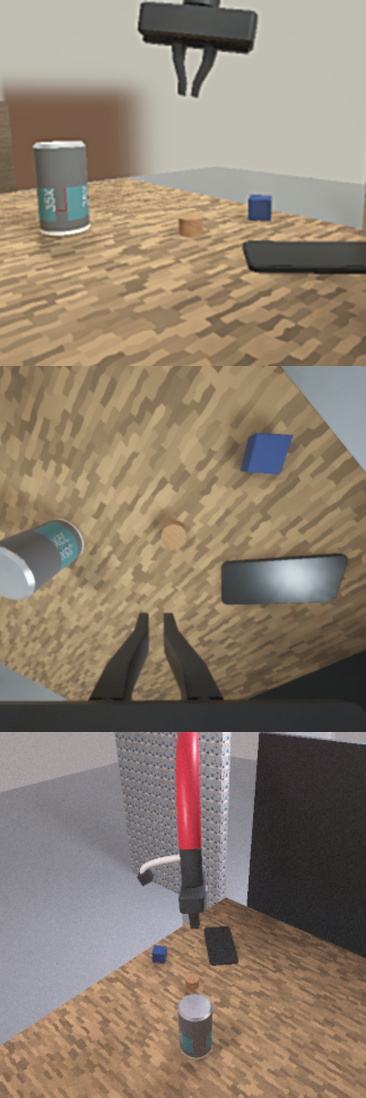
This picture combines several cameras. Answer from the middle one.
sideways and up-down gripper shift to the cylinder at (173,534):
right: 2.3 cm, up: 2.1 cm
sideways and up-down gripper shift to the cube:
right: 10.7 cm, up: 10.9 cm
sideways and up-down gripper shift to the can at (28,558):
left: 13.3 cm, up: 1.2 cm
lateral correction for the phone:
right
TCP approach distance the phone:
14.7 cm
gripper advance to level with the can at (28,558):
8.9 cm
